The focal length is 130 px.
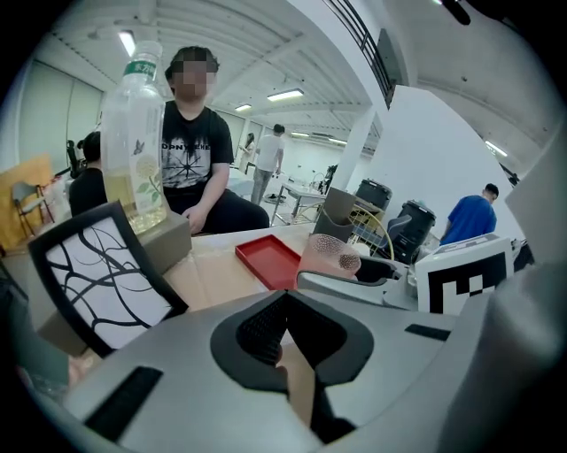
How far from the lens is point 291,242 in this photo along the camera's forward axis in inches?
13.13

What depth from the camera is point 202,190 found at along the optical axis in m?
0.548

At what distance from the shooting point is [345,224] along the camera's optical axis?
33.3 centimetres

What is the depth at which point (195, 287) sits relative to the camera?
16.0 cm

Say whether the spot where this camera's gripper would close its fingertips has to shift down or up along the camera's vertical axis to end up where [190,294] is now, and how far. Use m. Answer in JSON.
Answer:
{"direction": "down", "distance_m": 0.040}

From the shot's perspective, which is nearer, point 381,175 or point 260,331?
point 260,331

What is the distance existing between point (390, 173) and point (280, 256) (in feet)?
9.643

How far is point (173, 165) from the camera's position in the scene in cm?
41.3

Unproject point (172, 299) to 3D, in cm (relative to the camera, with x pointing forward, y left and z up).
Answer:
(11.4, 12.7, -8.4)

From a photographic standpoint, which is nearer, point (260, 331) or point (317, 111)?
point (260, 331)

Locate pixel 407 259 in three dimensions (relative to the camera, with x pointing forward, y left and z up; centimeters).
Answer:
(155.0, -182.4, -50.5)

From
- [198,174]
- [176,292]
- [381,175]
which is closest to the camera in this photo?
[176,292]

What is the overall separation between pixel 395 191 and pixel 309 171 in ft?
10.030

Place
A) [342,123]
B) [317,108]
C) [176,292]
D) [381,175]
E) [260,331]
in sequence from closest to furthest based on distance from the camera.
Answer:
[260,331]
[176,292]
[381,175]
[317,108]
[342,123]

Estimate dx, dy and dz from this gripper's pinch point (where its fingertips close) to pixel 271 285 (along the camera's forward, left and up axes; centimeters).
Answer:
(8.5, 2.8, -3.8)

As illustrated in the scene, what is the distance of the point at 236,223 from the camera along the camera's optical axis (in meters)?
0.566

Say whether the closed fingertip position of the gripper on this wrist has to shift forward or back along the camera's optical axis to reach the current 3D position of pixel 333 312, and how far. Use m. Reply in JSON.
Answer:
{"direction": "back", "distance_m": 0.042}

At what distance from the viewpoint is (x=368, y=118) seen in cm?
166.3

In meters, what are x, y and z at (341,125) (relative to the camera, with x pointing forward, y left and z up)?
(3.122, -1.627, 2.888)

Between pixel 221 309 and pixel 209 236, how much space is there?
22.3cm

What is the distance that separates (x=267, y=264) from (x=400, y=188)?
290.0 centimetres

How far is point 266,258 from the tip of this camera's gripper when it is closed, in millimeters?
153

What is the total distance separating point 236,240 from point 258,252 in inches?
2.24

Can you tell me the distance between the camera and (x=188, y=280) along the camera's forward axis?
0.540 ft

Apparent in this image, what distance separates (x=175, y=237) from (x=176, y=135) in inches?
19.66

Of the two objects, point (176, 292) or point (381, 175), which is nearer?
point (176, 292)

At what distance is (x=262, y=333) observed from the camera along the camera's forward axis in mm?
72
